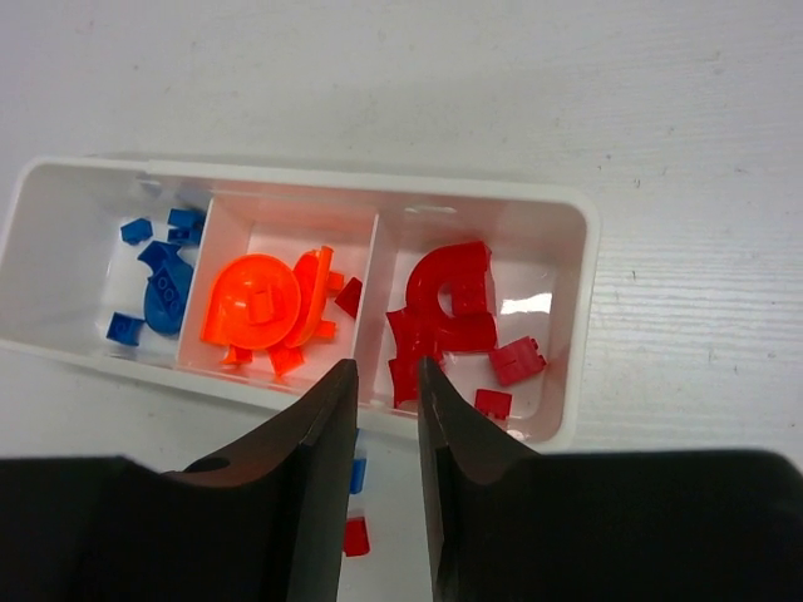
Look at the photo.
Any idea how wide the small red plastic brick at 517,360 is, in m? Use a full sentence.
The small red plastic brick at 517,360 is roughly 0.020 meters across.
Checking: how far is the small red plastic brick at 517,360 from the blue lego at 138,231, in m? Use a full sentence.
Going straight from the small red plastic brick at 517,360 to the blue lego at 138,231 covers 0.231 meters.
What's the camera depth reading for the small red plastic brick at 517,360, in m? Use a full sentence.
By my estimate, the small red plastic brick at 517,360 is 0.213 meters from the camera.
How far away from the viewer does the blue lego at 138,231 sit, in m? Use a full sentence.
The camera sees the blue lego at 138,231 at a depth of 0.292 meters.
